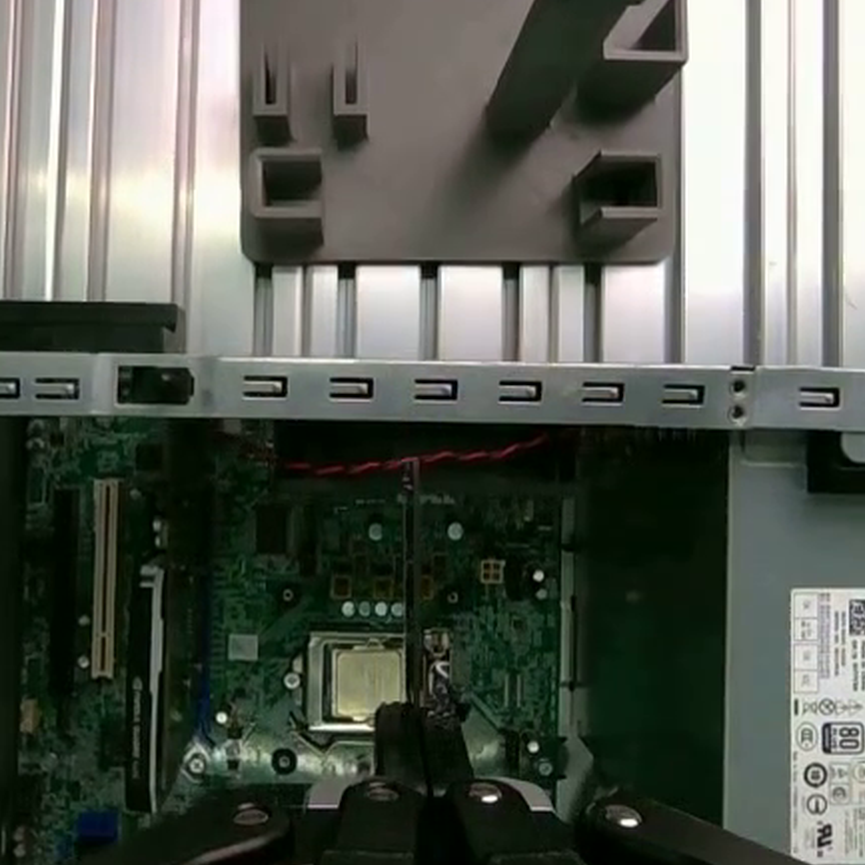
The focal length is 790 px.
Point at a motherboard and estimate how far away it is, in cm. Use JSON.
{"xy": [234, 662], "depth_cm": 35.5}
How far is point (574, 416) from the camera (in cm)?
20.8
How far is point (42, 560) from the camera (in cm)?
35.1
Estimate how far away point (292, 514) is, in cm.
35.8
